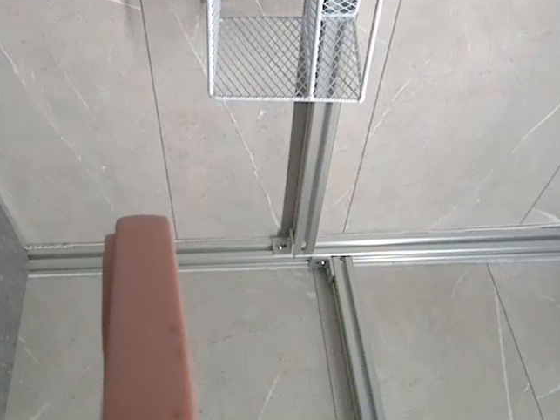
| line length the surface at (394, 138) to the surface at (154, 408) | 71.5 centimeters |
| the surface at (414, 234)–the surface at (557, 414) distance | 26.9 centimeters |
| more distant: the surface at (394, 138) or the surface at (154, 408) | the surface at (394, 138) |
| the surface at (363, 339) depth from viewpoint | 87.0 centimeters |
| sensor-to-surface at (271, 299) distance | 91.4 centimeters |
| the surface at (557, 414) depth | 86.8 centimeters |
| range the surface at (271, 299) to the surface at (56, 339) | 32.9 centimeters |
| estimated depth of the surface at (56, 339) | 84.6 centimeters |
